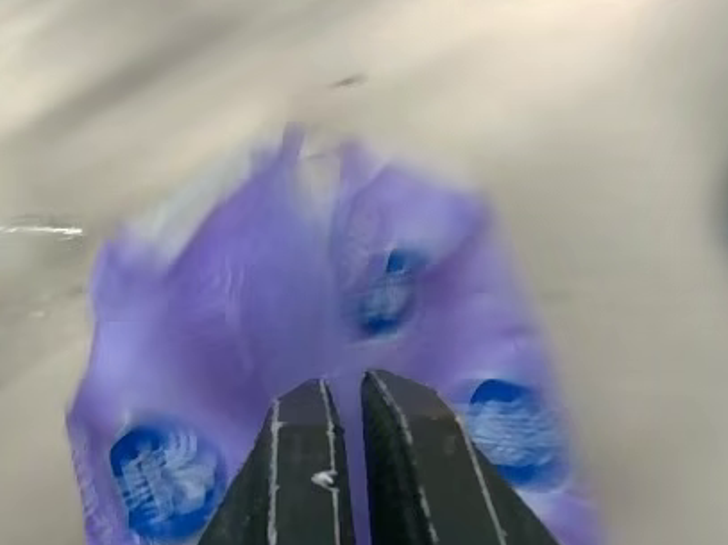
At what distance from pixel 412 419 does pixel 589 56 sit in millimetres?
178

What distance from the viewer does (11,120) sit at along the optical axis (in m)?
0.223

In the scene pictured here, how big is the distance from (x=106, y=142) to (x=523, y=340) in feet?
0.484

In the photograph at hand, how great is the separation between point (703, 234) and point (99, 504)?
0.514 feet

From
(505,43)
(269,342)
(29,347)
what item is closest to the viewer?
(269,342)

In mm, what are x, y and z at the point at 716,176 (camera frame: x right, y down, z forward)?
(91, -25, 199)

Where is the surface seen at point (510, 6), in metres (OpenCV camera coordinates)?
(0.046, -0.085, 0.239)

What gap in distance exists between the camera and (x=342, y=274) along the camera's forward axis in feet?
0.423

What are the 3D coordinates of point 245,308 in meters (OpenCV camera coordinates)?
(-0.021, 0.006, 0.123)

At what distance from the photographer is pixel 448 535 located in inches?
2.50

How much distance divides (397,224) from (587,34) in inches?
5.05

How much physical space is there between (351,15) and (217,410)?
0.552ft

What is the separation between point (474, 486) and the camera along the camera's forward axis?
0.070 metres

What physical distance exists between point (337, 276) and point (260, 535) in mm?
71

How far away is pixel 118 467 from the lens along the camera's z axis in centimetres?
11.1

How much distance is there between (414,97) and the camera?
21.8cm

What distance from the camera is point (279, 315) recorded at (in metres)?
0.123

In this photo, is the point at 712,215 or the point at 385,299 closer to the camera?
the point at 385,299

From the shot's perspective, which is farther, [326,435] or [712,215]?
[712,215]

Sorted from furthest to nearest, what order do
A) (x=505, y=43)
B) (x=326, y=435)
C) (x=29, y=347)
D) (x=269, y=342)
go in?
1. (x=505, y=43)
2. (x=29, y=347)
3. (x=269, y=342)
4. (x=326, y=435)

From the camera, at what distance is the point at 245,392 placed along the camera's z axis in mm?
115

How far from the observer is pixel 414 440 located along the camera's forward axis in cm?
7.4

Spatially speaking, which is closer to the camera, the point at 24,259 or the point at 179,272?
the point at 179,272
